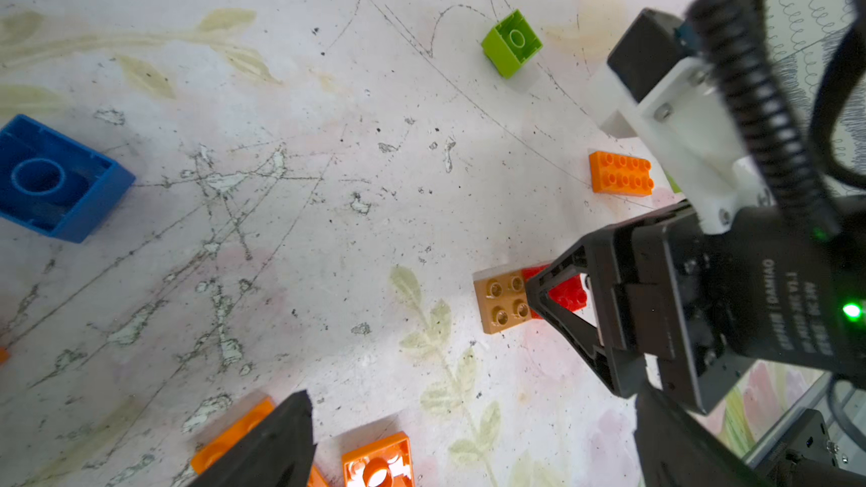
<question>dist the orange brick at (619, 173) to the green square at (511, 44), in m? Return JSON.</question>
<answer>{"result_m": 0.136}</answer>
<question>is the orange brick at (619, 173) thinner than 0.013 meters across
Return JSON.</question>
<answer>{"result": false}</answer>
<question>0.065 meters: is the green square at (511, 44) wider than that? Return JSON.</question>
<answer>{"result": false}</answer>
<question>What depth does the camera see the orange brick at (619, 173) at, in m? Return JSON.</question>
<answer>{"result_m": 0.292}</answer>
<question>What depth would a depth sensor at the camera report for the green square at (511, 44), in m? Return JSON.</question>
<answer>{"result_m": 0.244}</answer>
